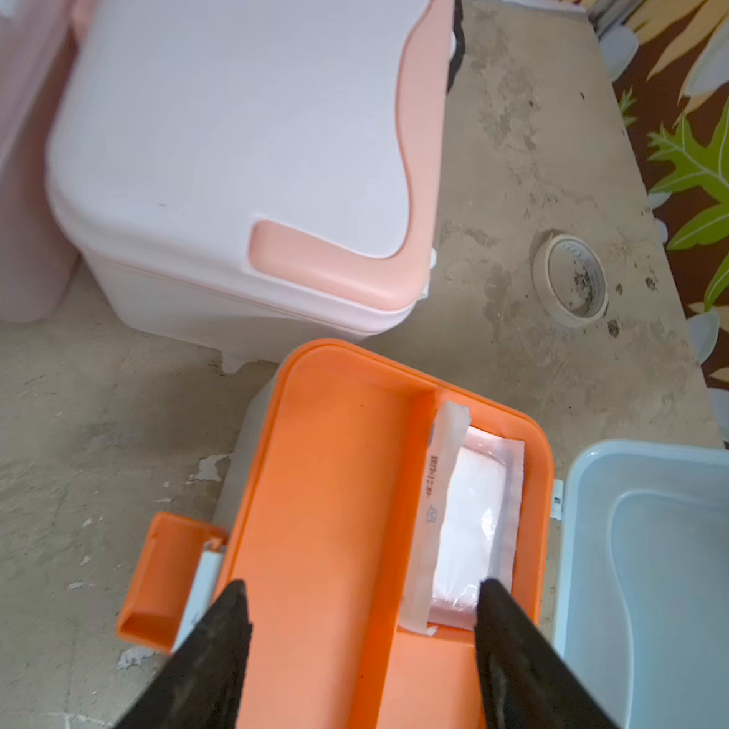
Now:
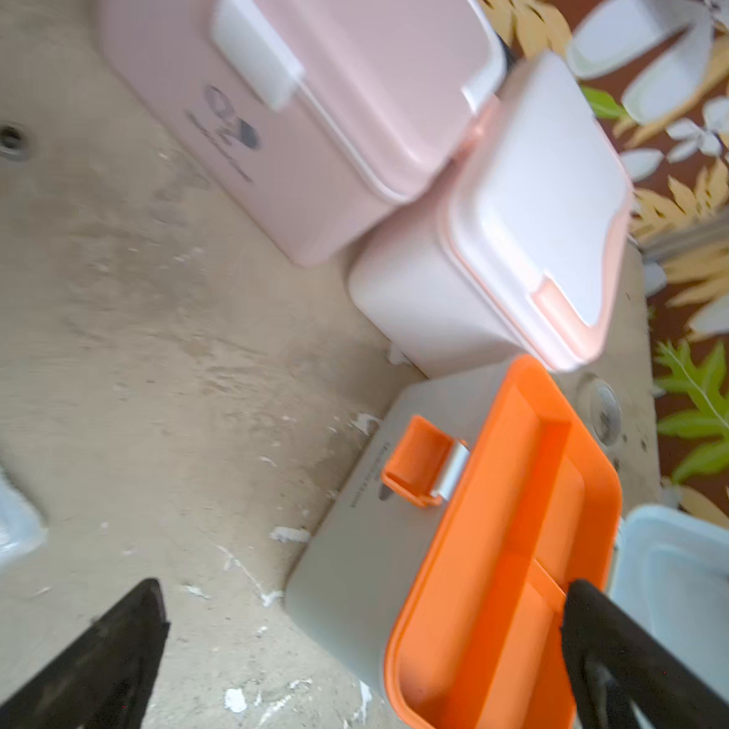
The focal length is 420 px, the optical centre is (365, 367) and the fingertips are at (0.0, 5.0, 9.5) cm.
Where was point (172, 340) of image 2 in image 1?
out of view
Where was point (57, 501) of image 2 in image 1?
out of view
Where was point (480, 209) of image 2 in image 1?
[67, 186]
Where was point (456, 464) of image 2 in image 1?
[202, 579]
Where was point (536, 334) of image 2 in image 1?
[301, 305]
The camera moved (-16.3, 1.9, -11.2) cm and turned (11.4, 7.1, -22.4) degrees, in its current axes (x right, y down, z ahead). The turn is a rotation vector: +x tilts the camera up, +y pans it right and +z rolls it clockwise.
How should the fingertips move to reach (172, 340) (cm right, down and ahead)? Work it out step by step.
In image 1: out of view, so can't triangulate
Estimated depth: about 28.6 cm
Right of the camera: about -13.2 cm
Down from the camera: about -1.7 cm
Offset = (right, down, depth) - fingertips = (-13.2, -1.7, 28.6) - (0.0, 5.0, 9.5) = (-13.2, -6.7, 19.1) cm
Between the fingers? no
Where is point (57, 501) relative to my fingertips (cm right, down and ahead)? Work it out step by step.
In image 1: out of view, so can't triangulate
Estimated depth: about 23.8 cm
Right of the camera: about -17.5 cm
Down from the camera: about 7.1 cm
Offset = (right, down, depth) - fingertips = (-17.5, 7.1, 23.8) - (0.0, 5.0, 9.5) = (-17.5, 2.1, 14.3) cm
Between the fingers? no
